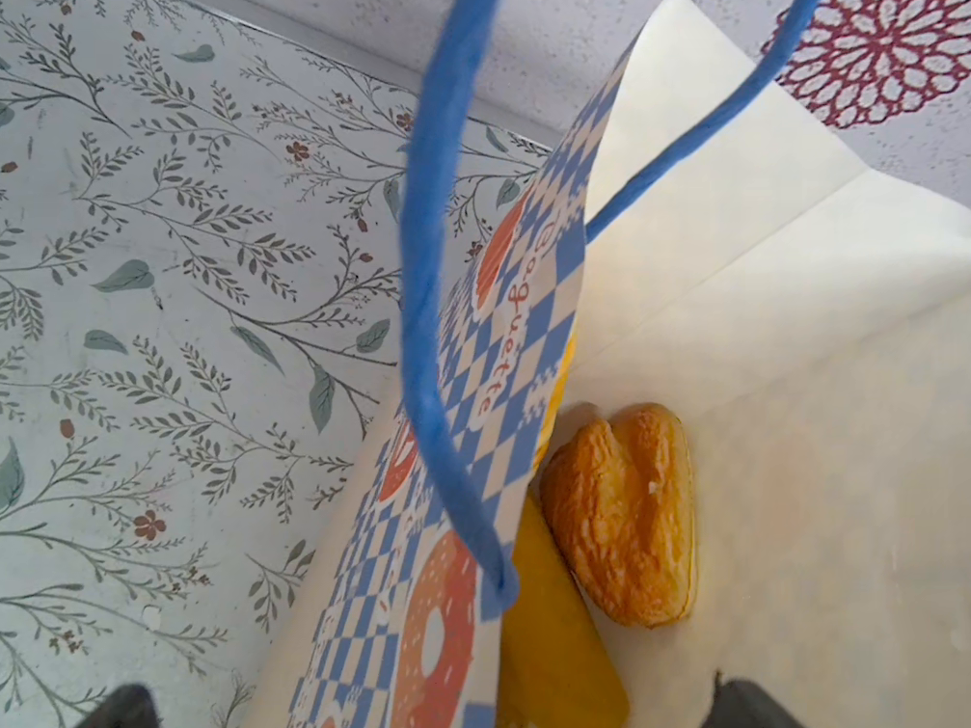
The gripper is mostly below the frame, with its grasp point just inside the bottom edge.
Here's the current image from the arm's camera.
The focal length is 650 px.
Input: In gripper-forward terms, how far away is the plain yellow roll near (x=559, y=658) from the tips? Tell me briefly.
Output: About 5.9 inches, forward only.
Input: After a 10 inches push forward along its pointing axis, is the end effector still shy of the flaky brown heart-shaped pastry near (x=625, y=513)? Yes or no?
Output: no
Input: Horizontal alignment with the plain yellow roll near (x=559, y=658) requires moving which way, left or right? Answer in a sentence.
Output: That's right.
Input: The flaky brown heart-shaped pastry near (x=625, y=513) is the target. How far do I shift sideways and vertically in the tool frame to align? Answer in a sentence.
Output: The gripper should go 3.6 inches right and 4.8 inches down.
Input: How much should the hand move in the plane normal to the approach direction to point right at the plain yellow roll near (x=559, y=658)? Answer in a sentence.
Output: The alignment correction needed for the plain yellow roll near (x=559, y=658) in gripper coordinates is 2.2 inches right and 6.7 inches down.
